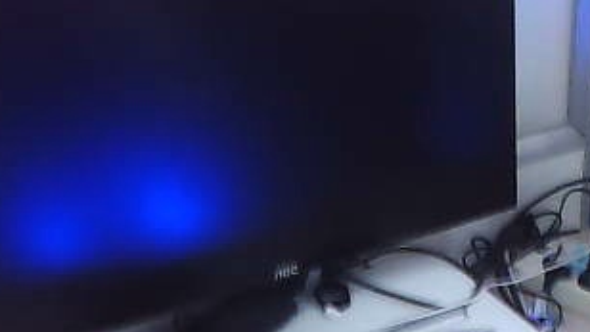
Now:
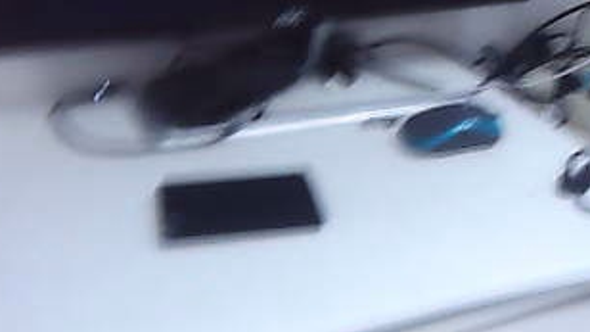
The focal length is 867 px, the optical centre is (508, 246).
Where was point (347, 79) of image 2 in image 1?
[345, 298]
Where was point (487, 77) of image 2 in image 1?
[480, 278]
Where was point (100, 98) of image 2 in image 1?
out of view
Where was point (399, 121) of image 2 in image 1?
out of view
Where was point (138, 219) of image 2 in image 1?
out of view
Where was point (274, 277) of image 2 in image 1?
out of view
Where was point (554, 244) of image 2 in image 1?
out of view
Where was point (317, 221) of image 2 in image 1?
out of view
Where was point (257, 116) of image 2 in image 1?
out of view
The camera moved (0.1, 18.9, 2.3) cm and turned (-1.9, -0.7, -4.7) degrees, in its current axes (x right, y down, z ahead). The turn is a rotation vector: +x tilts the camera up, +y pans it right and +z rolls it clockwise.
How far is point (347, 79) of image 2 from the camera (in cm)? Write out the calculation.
Match in image 1: (345, 298)
Lens distortion: small
Corrected for the turn = (345, 298) rotated by (1.9, 0.7, 4.7) degrees = (354, 256)
Shift in y = 256 - 79 = 177 px
Pixels from centre = 256 - 246 = 10 px
Depth = (focal length · move down - pixels from centre · move ahead) / shift = (867 · 18.9 - 10 · 2.3) / 177 = (16386.3 - 23) / 177 = 16363.3 / 177 = 92.4 cm
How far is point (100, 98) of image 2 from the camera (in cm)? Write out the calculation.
Match in image 1: out of view, so can't triangulate
Depth ≈ 82.6 cm
